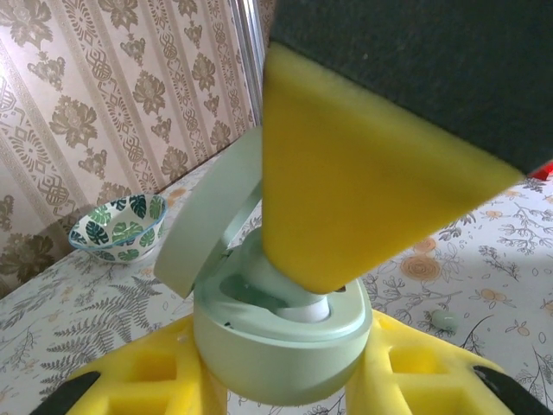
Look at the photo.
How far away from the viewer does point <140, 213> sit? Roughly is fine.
about 48 cm
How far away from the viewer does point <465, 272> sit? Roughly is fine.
about 34 cm
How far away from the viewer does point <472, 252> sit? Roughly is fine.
about 36 cm
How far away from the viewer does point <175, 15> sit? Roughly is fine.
about 59 cm
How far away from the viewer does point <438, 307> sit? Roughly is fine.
about 31 cm
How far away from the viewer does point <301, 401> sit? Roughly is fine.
about 6 cm
